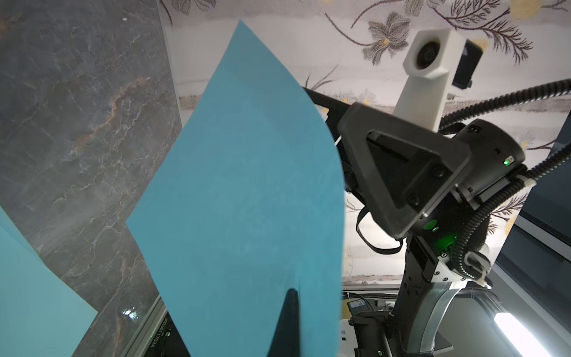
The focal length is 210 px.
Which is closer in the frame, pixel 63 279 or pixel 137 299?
pixel 63 279

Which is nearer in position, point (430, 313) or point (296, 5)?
point (430, 313)

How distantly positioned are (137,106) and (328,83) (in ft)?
1.260

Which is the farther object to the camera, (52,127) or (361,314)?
(361,314)

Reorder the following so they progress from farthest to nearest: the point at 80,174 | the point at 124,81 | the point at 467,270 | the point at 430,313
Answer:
the point at 124,81 → the point at 430,313 → the point at 80,174 → the point at 467,270

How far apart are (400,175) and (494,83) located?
568 mm

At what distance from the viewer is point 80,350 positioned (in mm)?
249

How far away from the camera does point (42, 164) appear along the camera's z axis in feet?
0.703

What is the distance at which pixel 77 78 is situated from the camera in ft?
0.820

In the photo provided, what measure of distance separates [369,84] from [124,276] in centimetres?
57.6

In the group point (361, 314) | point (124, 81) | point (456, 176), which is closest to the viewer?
point (456, 176)

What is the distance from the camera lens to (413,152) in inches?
5.08

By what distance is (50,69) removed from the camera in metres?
0.222

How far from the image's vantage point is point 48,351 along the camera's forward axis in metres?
0.217

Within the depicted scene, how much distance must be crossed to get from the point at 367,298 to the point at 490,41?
2.391ft

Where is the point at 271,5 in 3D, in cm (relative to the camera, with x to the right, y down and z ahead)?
(-2.8, -33.4, 44.4)

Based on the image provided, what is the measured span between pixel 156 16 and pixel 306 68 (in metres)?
0.298

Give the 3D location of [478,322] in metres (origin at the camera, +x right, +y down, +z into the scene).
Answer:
(0.563, 0.392, 0.592)

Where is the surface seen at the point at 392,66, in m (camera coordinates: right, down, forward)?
(0.248, -0.241, 0.480)

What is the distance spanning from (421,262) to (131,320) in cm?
41.7

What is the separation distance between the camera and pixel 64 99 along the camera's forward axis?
0.772 ft

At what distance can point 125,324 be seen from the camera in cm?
31.3

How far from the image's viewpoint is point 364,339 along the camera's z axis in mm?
364
